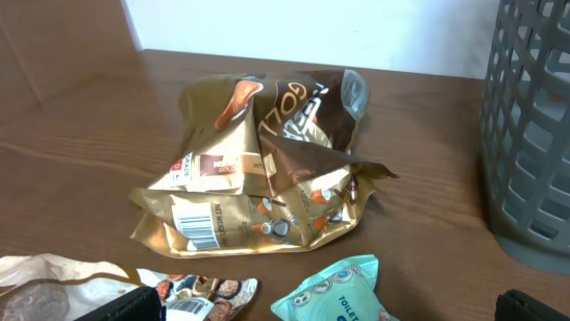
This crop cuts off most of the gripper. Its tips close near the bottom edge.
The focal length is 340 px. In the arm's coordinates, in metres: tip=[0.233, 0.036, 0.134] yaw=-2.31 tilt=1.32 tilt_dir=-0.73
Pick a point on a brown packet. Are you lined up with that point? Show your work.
Brown packet: pixel (263, 191)
Spot straight below the gripper: below the picture
Gap right in the picture ≈ -0.051 m
Gap up in the picture ≈ 0.145 m
Picture right, in the arm's axes = (cos(yaw), sin(yaw)) = (cos(-2.31), sin(-2.31)) = (-0.674, -0.739)
Picture up, in the arm's axes = (-sin(yaw), cos(yaw)) = (0.739, -0.674)
Move = gap right * picture right + gap up * picture up = -0.051 * (-0.674, -0.739) + 0.145 * (0.739, -0.674) = (0.142, -0.060) m
Target = tip + move = (0.233, 0.036) + (0.142, -0.060) = (0.375, -0.024) m
Length of the move = sqrt(0.142^2 + (-0.060)^2) = 0.154 m
Lined up (within 0.02 m)? 0.154 >= 0.02, so no
